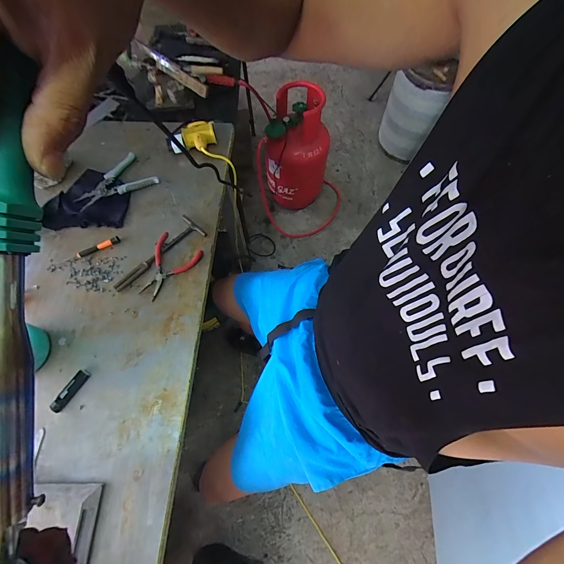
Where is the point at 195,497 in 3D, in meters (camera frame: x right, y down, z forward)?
(-0.313, 0.784, 1.077)

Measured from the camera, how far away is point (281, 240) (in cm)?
158.8

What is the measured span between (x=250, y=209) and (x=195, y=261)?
1.01 m

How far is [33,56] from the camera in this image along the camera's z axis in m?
0.14

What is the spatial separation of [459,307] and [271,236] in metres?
1.39

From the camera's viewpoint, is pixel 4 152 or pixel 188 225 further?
pixel 188 225

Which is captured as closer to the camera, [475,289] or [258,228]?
[475,289]

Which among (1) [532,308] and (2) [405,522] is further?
(2) [405,522]

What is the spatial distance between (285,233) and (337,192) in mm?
421

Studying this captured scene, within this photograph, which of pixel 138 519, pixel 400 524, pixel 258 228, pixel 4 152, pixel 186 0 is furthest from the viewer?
pixel 258 228

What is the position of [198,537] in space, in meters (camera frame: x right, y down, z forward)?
(-0.291, 0.895, 1.037)

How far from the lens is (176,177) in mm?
800

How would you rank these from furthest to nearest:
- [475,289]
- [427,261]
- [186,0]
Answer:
[427,261] → [475,289] → [186,0]

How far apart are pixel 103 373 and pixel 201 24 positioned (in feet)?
1.91

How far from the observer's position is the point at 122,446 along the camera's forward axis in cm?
52.4

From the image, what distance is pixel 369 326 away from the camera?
0.35 meters

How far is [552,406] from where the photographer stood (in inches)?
6.83

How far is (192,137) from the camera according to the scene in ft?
2.54

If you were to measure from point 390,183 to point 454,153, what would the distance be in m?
1.66

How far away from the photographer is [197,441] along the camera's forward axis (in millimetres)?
1179

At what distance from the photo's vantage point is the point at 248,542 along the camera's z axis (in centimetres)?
105.0

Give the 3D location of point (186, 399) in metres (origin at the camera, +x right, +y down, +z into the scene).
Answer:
(-0.178, 0.219, 0.553)

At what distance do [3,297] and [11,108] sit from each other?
0.09 metres
